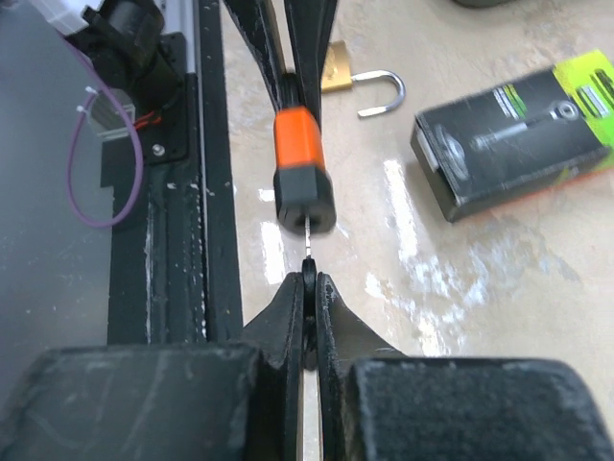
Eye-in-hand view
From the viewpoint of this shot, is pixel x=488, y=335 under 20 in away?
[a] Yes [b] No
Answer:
[a]
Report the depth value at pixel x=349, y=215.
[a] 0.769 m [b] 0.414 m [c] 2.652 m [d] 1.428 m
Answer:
[b]
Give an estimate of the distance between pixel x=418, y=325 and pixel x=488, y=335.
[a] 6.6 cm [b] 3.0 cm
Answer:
[a]
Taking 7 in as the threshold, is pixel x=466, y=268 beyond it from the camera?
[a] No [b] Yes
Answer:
[b]
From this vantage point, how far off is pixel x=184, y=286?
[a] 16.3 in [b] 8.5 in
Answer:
[a]
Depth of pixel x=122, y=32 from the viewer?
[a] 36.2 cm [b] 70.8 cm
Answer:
[a]
